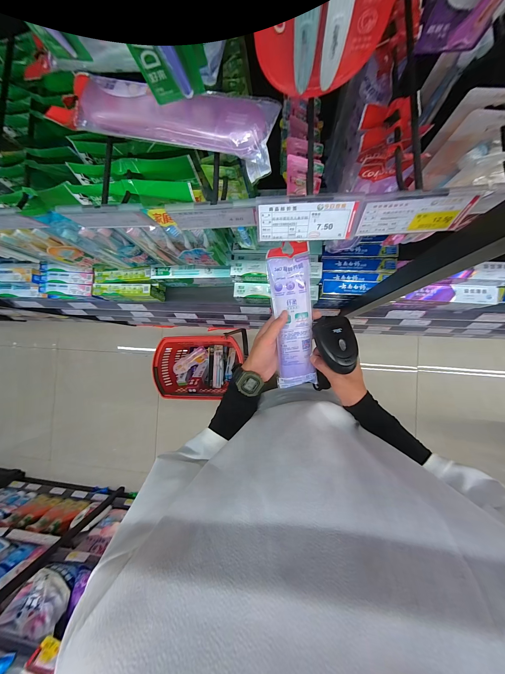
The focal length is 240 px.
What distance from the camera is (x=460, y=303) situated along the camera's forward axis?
57.8cm

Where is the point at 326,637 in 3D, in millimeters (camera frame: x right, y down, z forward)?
(45, 181, 142)

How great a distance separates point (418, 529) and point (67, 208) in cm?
48.0

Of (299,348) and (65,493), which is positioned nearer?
(299,348)

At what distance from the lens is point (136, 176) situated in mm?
308

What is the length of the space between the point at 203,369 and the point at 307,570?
115.7cm

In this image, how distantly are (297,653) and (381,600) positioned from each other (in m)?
0.06

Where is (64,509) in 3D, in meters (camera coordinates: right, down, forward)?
(-1.096, 1.006, 1.336)

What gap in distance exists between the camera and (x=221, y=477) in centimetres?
30.2

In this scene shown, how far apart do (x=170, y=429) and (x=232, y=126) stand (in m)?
1.65

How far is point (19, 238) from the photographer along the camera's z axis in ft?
1.46

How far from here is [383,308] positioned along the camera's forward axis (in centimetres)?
67.3

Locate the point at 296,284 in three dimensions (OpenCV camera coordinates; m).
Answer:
(0.070, -0.084, 0.384)

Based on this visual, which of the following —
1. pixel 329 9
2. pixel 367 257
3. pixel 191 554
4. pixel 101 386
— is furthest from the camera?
pixel 101 386

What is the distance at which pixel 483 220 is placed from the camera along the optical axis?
21.6 cm

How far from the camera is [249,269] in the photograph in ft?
1.92

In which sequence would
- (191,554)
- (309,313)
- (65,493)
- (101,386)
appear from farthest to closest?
1. (101,386)
2. (65,493)
3. (309,313)
4. (191,554)

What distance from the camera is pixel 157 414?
1.51 meters

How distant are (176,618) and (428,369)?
1660 millimetres

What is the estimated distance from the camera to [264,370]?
1.337 feet

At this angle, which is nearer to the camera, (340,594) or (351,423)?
(340,594)

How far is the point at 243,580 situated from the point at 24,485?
2.05 metres

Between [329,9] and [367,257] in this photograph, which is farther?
[367,257]
